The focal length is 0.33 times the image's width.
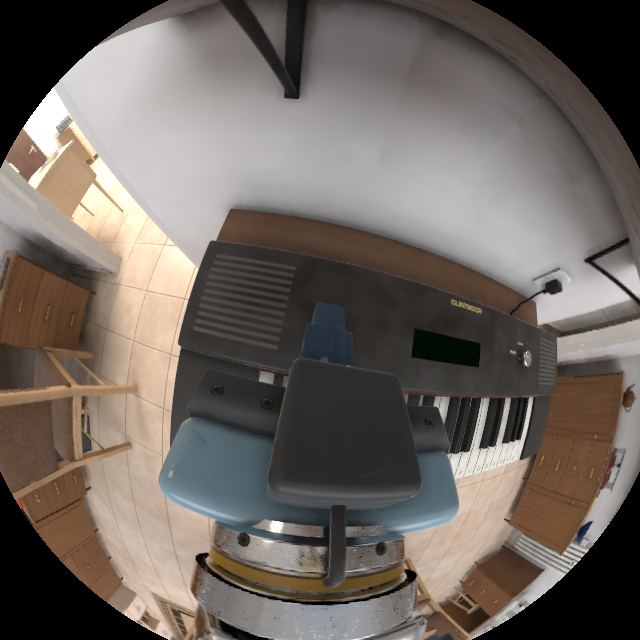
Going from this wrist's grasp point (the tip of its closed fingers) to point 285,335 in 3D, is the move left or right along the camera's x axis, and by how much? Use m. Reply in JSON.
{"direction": "left", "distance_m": 0.041}

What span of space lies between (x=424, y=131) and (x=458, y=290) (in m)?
0.295

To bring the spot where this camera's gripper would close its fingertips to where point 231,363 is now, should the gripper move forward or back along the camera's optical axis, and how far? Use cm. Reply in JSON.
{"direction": "forward", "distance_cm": 6.2}

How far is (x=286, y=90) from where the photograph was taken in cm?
11.4

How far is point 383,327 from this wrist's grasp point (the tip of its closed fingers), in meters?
0.100

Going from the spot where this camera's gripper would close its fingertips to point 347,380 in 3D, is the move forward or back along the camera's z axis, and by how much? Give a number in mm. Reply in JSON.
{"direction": "back", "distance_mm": 106}

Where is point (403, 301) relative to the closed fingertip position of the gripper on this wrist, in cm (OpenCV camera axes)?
(9.5, -2.2, 8.4)

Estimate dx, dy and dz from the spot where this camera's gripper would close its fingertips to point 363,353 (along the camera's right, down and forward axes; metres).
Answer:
(0.042, 0.036, 0.067)

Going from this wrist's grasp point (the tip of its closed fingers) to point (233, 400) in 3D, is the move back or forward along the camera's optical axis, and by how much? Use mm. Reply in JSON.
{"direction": "back", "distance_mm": 96}

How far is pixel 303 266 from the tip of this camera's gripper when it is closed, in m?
0.102

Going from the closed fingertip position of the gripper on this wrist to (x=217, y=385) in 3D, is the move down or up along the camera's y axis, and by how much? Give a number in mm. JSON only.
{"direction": "down", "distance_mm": 23}

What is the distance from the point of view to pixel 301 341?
22.1cm

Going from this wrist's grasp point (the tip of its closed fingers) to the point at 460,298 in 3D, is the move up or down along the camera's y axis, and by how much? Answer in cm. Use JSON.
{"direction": "up", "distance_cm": 3.0}

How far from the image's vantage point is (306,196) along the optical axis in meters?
0.295

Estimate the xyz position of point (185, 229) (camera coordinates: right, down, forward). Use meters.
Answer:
(-0.334, -0.225, 0.424)

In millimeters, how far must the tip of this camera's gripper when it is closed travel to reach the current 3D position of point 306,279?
91

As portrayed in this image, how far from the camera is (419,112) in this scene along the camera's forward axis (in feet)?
0.403

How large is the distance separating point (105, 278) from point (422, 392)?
5.857ft

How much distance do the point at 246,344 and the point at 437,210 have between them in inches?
12.56

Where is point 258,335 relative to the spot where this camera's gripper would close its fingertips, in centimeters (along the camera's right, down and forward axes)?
(-6.9, 1.6, 5.9)
